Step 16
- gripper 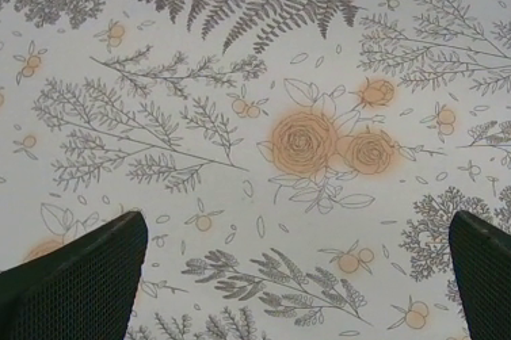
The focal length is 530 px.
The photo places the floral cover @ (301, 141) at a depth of 329 mm.
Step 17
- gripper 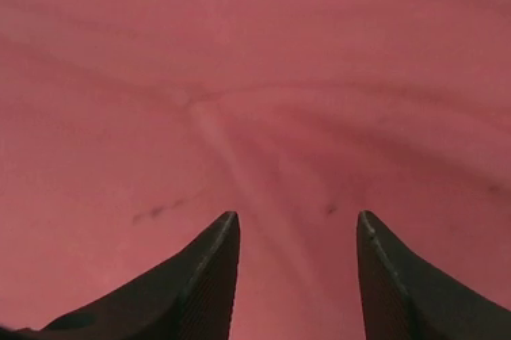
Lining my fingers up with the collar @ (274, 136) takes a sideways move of 14 mm to the left.
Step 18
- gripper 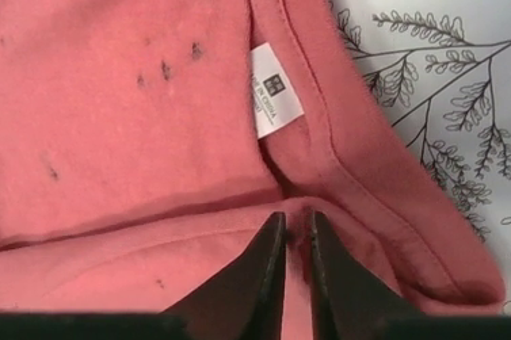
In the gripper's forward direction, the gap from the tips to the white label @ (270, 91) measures 38 mm.
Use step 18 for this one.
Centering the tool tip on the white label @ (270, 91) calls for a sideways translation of 8 mm to the left.
